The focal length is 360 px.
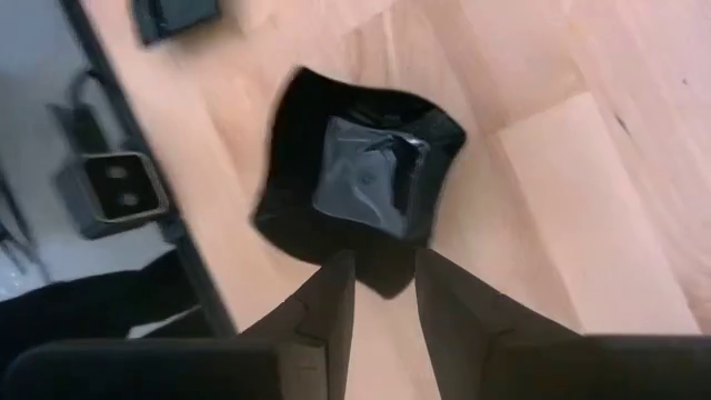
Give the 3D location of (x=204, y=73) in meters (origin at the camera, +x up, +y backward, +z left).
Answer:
(0.079, -0.222, 0.092)

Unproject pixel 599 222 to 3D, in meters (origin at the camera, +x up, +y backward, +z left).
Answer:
(-0.010, -0.166, -0.115)

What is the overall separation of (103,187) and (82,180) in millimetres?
11

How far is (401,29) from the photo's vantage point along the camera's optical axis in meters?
0.179

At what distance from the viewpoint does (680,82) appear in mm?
145

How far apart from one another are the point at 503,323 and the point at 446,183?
0.128m

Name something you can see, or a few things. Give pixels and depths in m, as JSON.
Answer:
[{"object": "wavy-edged square black dish", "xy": [361, 177], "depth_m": 0.158}]

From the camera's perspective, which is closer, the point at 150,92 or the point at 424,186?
the point at 424,186

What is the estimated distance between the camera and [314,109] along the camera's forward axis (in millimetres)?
160

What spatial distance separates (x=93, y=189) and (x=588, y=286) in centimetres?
26.6

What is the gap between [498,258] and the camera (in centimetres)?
18.4

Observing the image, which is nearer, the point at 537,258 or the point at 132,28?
the point at 537,258

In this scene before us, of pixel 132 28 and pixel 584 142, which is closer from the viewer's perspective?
pixel 584 142

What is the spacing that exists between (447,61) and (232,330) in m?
0.219

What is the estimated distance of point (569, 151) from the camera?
16.4 centimetres

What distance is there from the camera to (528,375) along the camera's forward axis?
5.1 centimetres

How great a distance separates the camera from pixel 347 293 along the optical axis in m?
0.078

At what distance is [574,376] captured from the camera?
42 millimetres
